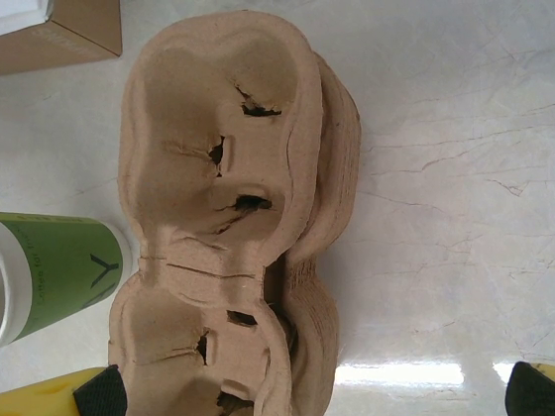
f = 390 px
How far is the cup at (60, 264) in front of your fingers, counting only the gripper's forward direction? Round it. 12 centimeters
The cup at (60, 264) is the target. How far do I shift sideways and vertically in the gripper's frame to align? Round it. left 14 centimeters and down 4 centimeters
